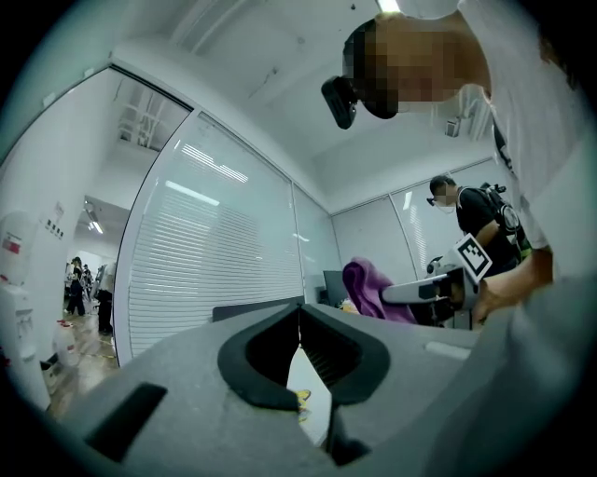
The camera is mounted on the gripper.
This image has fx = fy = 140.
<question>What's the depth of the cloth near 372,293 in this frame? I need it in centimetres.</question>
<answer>17.4 cm.</answer>
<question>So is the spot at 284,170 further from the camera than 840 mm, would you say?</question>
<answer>Yes.</answer>
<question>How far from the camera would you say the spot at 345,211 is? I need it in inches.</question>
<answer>100.5 in.</answer>
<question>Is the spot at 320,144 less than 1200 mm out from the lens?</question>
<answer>No.</answer>
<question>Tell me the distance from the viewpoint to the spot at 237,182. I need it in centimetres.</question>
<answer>101.6 cm.</answer>
